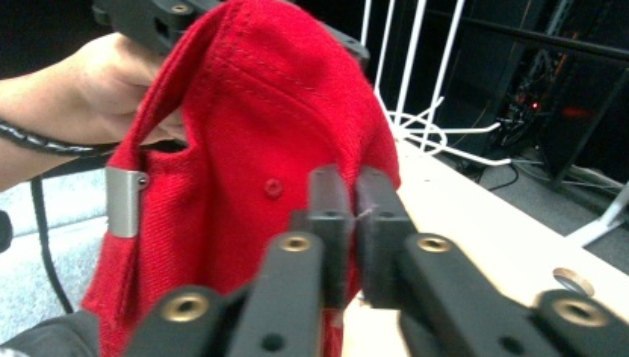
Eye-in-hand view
Operator: I'd like to know how much farther pixel [24, 224] is than pixel [472, 200] from where the camera is.
A: 1352 millimeters
B: 661 millimeters
Robot: B
Operator: which is nearer, pixel [49, 126] or pixel [27, 286]
A: pixel [49, 126]
B: pixel [27, 286]
Robot: A
Operator: What depth would a depth sensor at the camera report for pixel [608, 161]?
A: 2724 millimeters
B: 1149 millimeters
C: 1769 millimeters
D: 4193 millimeters
Robot: C
Operator: Estimate how far from the lens pixel [569, 174] is.
A: 1842 millimeters
B: 3575 millimeters
Robot: A
Operator: Determine whether pixel [49, 129] is positioned at a distance of less than 480 millimeters from the camera.
A: No
B: Yes
Robot: B
Operator: How far do you reckon pixel [24, 224] is from pixel [569, 174]?
A: 4405 millimeters
B: 2627 millimeters
C: 934 millimeters
D: 1566 millimeters
Robot: B
